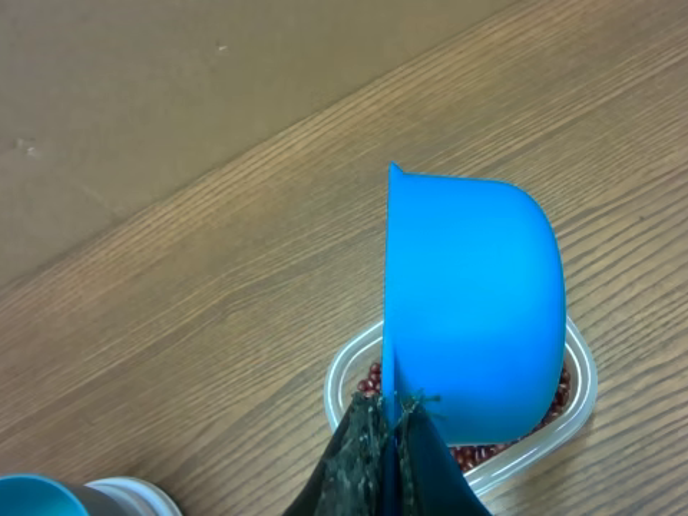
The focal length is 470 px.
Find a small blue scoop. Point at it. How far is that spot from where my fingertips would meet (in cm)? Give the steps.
Where the fingertips would meet: pixel (397, 426), depth ~ 9.5 cm
Small blue scoop: pixel (475, 293), depth ~ 9.8 cm
Forward = object depth - fingertip depth = 9.8 - 9.5 = 0.3 cm
Right of the fingertips ~ 1.6 cm
Down from the fingertips ~ -2.7 cm
Distance = sqrt(forward**2 + right**2 + down**2) = sqrt(0.3**2 + 1.6**2 + (-2.7)**2) = 3.2 cm
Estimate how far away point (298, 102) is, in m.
0.486
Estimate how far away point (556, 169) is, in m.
0.409
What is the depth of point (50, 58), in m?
0.354
